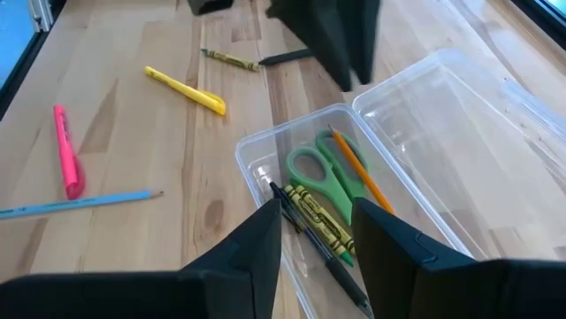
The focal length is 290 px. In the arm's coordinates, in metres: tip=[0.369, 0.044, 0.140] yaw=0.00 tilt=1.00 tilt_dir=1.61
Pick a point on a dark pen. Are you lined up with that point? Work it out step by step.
Dark pen: pixel (332, 264)
Spot straight below the gripper: (312, 296)
Gap right in the picture ~ 0.018 m
Gap up in the picture ~ 0.022 m
Picture right, in the arm's axes = (cos(yaw), sin(yaw)) = (cos(0.00), sin(0.00)) = (1.000, 0.000)
Picture up, in the arm's axes = (-sin(yaw), cos(yaw)) = (0.000, 1.000)
Move = gap right * picture right + gap up * picture up = 0.018 * (1.000, 0.000) + 0.022 * (0.000, 1.000) = (0.018, 0.022) m
Target = tip + move = (0.369, 0.044) + (0.018, 0.022) = (0.387, 0.066) m
Length of the move = sqrt(0.018**2 + 0.022**2) = 0.028 m
Lined up (within 0.02 m)? 0.028 >= 0.02, so no
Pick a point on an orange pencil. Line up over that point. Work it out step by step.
Orange pencil: pixel (350, 156)
Spot straight below the gripper: (312, 296)
Gap right in the picture ~ 0.045 m
Gap up in the picture ~ 0.128 m
Picture right, in the arm's axes = (cos(yaw), sin(yaw)) = (cos(0.00), sin(0.00)) = (1.000, 0.000)
Picture up, in the arm's axes = (-sin(yaw), cos(yaw)) = (0.000, 1.000)
Move = gap right * picture right + gap up * picture up = 0.045 * (1.000, 0.000) + 0.128 * (0.000, 1.000) = (0.045, 0.128) m
Target = tip + move = (0.369, 0.044) + (0.045, 0.128) = (0.414, 0.172) m
Length of the move = sqrt(0.045**2 + 0.128**2) = 0.136 m
Lined up before moving (within 0.02 m)? 0.136 >= 0.02, so no
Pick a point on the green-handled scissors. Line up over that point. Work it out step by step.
Green-handled scissors: pixel (340, 185)
Spot straight below the gripper: (312, 296)
Gap right in the picture ~ 0.032 m
Gap up in the picture ~ 0.094 m
Picture right, in the arm's axes = (cos(yaw), sin(yaw)) = (cos(0.00), sin(0.00)) = (1.000, 0.000)
Picture up, in the arm's axes = (-sin(yaw), cos(yaw)) = (0.000, 1.000)
Move = gap right * picture right + gap up * picture up = 0.032 * (1.000, 0.000) + 0.094 * (0.000, 1.000) = (0.032, 0.094) m
Target = tip + move = (0.369, 0.044) + (0.032, 0.094) = (0.401, 0.138) m
Length of the move = sqrt(0.032**2 + 0.094**2) = 0.099 m
Lined up before moving (within 0.02 m)? 0.099 >= 0.02, so no
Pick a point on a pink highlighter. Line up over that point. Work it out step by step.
Pink highlighter: pixel (72, 168)
Spot straight below the gripper: (312, 296)
Gap right in the picture ~ -0.235 m
Gap up in the picture ~ 0.114 m
Picture right, in the arm's axes = (cos(yaw), sin(yaw)) = (cos(0.00), sin(0.00)) = (1.000, 0.000)
Picture up, in the arm's axes = (-sin(yaw), cos(yaw)) = (0.000, 1.000)
Move = gap right * picture right + gap up * picture up = -0.235 * (1.000, 0.000) + 0.114 * (0.000, 1.000) = (-0.235, 0.114) m
Target = tip + move = (0.369, 0.044) + (-0.235, 0.114) = (0.134, 0.158) m
Length of the move = sqrt((-0.235)**2 + 0.114**2) = 0.261 m
Lined up before moving (within 0.02 m)? 0.261 >= 0.02, so no
